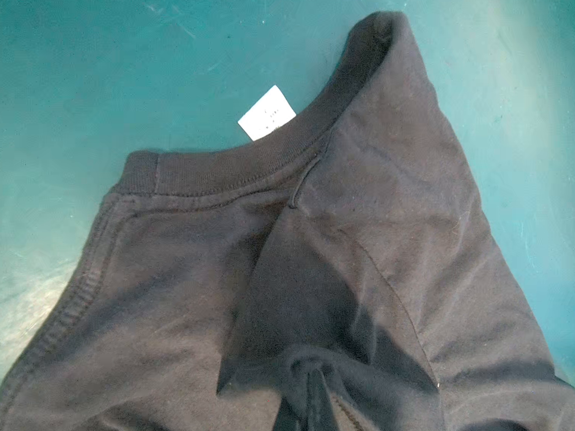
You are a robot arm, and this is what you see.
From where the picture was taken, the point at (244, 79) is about 14.5 centimeters away.
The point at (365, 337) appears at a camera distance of 14.6 centimeters.
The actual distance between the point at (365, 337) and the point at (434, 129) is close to 13.3 centimeters.
